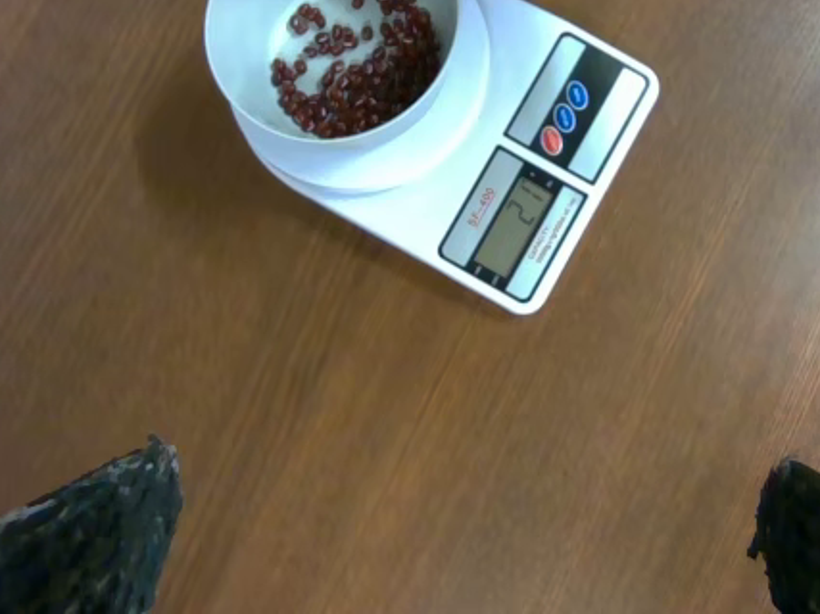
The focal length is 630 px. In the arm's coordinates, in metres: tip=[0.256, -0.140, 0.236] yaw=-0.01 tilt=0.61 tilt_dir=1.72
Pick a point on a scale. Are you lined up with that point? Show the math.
Scale: at (484, 202)
Going straight down, the gripper lands at: (527, 400)
Offset right in the picture ≈ -0.021 m
Offset up in the picture ≈ 0.105 m
Picture right, in the arm's axes = (cos(yaw), sin(yaw)) = (cos(-0.01), sin(-0.01)) = (1.000, -0.010)
Picture up, in the arm's axes = (-sin(yaw), cos(yaw)) = (0.010, 1.000)
Move = offset right · picture right + offset up · picture up = -0.021 · (1.000, -0.010) + 0.105 · (0.010, 1.000) = (-0.020, 0.105) m
New position = tip + move = (0.256, -0.140) + (-0.020, 0.105) = (0.236, -0.035) m
Distance to move = √((-0.020)² + 0.105²) = 0.107 m
Lined up (within 0.02 m)? 0.107 ≥ 0.02, so no
